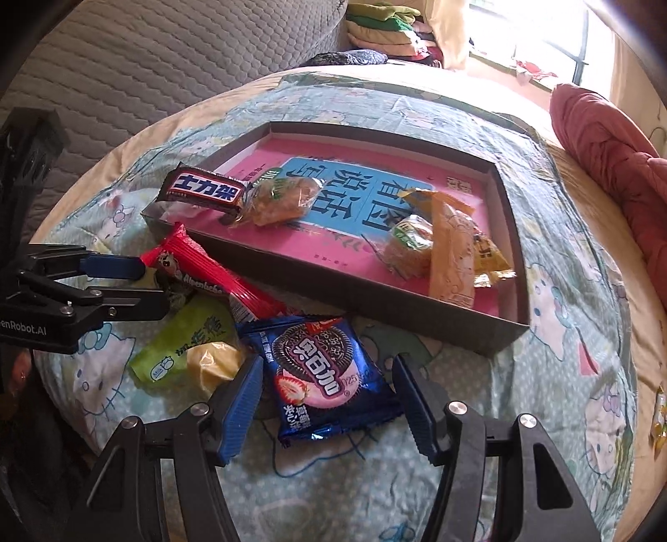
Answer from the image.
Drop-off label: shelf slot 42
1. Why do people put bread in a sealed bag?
A sealed bag helps keep bread from drying out.
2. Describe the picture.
Wrapped snacks lie in and in front of a shallow box with a pink inside, on a cartoon-print cloth, with black gripper jaws in the foreground.
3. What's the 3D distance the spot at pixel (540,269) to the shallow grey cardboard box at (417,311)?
About 16.1 cm.
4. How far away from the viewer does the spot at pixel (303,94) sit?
About 46.4 cm.
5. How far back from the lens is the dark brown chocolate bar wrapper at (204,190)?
About 17.2 cm.
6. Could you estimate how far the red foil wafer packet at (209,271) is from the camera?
About 13.7 cm.
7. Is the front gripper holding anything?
No, its jaws are open and nothing is gripped between them.
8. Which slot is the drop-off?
The drop-off is shelf slot 42.
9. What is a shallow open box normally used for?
It is normally used to hold and organize small items.
